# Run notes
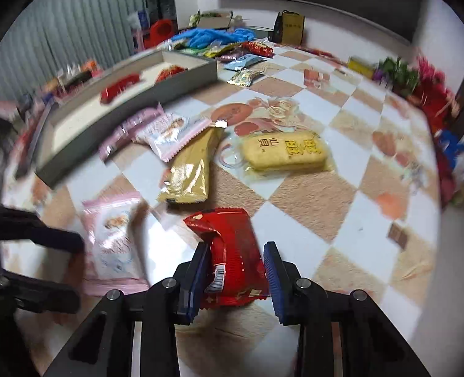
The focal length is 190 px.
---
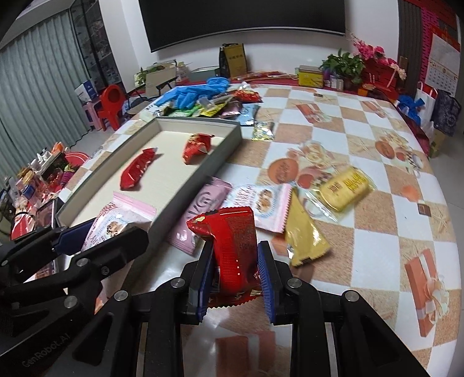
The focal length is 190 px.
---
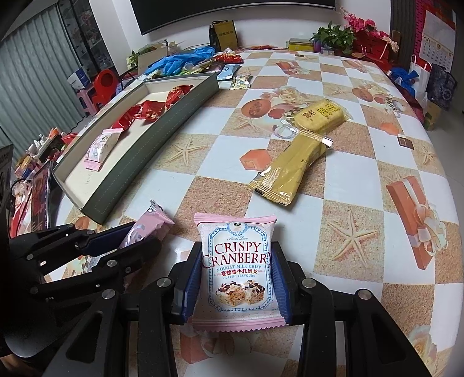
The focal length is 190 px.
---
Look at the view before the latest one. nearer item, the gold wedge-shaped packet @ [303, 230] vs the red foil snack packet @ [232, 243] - The red foil snack packet
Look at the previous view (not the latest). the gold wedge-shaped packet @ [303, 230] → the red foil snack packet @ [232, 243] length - 9 centimetres
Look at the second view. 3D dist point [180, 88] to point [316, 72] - 102 centimetres
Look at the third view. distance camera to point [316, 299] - 6 centimetres
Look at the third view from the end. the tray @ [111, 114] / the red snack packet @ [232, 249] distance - 21 centimetres
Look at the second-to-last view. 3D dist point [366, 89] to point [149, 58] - 222 centimetres
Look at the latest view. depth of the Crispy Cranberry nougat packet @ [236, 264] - 10 centimetres
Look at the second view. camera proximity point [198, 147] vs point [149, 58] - Point [198, 147]
